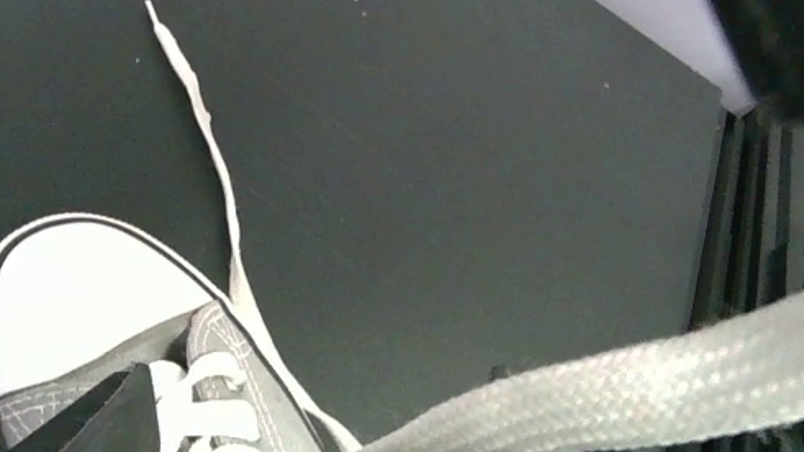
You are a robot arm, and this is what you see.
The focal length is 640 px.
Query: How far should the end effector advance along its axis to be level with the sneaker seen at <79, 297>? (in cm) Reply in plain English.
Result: To be level with the sneaker seen at <79, 297>, the gripper must still advance 8.9 centimeters.
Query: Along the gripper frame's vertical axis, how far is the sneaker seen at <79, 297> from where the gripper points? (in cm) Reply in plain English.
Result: The up/down offset of the sneaker seen at <79, 297> from the tool axis, in the tool frame, is 4.4 centimeters down.
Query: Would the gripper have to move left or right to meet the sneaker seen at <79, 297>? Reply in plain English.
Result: Relative to the gripper, the sneaker seen at <79, 297> is on the left.
